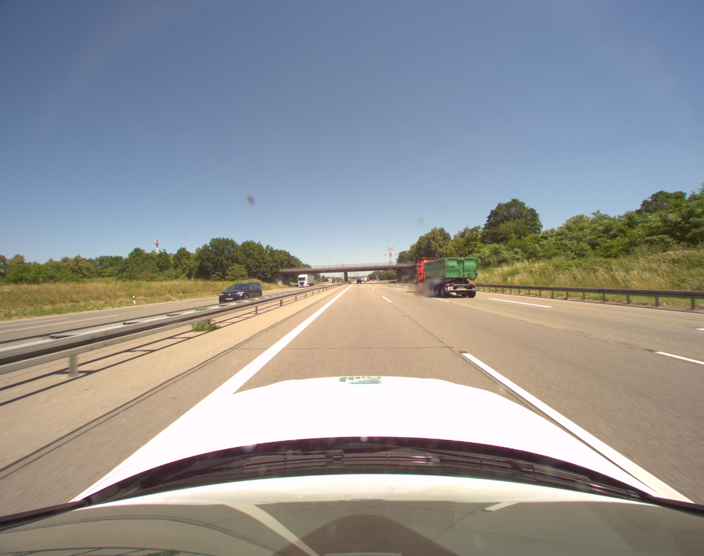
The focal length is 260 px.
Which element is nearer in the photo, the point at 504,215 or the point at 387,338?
the point at 387,338

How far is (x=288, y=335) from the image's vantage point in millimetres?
7284

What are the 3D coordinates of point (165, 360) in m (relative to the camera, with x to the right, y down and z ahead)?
(-3.80, 1.64, 5.23)

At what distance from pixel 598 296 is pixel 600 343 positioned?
1377 cm

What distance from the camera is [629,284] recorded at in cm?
1589

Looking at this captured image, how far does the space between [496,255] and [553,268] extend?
58.6 ft

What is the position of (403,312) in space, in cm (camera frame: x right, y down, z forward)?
(211, 161, 1192)

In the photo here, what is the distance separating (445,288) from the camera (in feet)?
66.2

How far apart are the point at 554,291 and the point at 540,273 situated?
7.17 metres

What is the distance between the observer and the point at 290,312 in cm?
1270

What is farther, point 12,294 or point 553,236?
point 553,236

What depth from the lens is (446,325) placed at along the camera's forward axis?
8567 mm

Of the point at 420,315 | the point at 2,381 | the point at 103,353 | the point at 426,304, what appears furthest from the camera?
the point at 426,304

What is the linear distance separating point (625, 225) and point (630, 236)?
7.84 m

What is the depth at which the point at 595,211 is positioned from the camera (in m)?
57.8

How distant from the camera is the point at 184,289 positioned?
1615 inches

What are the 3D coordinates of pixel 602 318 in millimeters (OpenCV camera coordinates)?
(8857, 1494, 9513)

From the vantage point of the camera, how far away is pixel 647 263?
1658 cm

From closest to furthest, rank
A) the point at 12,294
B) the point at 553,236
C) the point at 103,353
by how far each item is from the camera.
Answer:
the point at 103,353 → the point at 12,294 → the point at 553,236

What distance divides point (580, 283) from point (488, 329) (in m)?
17.6

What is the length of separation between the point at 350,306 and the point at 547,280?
19243mm

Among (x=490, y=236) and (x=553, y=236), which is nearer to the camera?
(x=553, y=236)

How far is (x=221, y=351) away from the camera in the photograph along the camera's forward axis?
19.0 ft
